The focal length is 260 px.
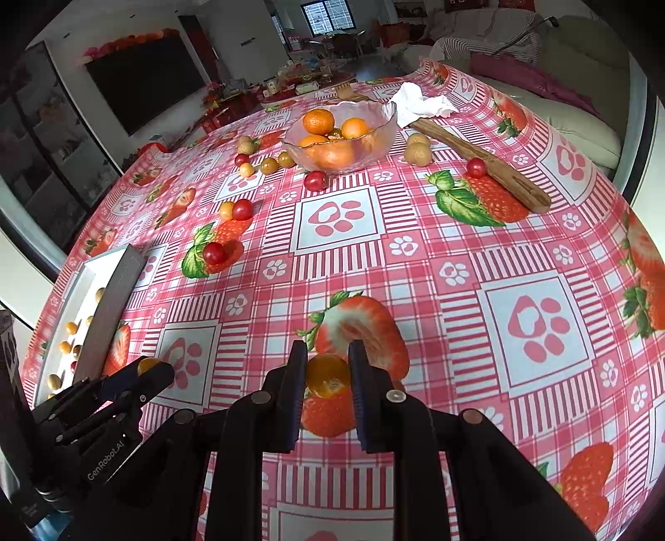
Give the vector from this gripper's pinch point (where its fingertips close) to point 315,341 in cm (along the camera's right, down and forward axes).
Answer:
(-0.7, -0.2, 2.4)

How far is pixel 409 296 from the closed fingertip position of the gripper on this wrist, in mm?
62

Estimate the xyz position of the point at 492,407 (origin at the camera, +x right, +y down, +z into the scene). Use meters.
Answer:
(0.086, 0.064, 0.100)

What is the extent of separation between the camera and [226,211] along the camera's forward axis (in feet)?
0.81

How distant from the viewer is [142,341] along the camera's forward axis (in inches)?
7.86

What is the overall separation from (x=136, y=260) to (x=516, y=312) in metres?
0.38

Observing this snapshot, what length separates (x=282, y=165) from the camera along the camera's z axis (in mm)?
285

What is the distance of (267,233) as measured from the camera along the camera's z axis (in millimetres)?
224

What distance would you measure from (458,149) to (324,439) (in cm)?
28.1

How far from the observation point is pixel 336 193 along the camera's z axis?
0.23 meters

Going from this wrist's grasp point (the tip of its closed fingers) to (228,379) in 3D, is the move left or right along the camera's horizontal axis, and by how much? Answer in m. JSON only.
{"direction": "left", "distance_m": 0.066}

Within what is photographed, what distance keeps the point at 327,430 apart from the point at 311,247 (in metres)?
0.13

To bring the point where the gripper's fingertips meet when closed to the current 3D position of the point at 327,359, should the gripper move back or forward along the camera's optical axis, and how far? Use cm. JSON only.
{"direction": "back", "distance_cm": 2.1}

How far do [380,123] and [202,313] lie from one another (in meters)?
0.28

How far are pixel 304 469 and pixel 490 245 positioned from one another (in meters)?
0.18

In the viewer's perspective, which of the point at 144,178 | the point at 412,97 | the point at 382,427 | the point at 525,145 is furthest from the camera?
the point at 144,178

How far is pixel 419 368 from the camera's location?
12.6 cm

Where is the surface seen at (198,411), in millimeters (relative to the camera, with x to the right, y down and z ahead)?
(-88, 88, 145)

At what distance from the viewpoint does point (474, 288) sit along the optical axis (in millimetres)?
141

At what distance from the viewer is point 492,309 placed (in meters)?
0.13

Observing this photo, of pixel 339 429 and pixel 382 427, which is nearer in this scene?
pixel 382 427

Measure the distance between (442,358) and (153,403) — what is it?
21.4cm

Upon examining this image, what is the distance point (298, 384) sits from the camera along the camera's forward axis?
8.3cm

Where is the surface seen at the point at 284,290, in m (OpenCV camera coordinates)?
(-0.030, 0.004, 0.182)

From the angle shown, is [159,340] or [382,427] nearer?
[382,427]

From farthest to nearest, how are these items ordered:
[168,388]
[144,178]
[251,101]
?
[251,101]
[144,178]
[168,388]

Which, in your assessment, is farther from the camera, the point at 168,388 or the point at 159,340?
the point at 159,340
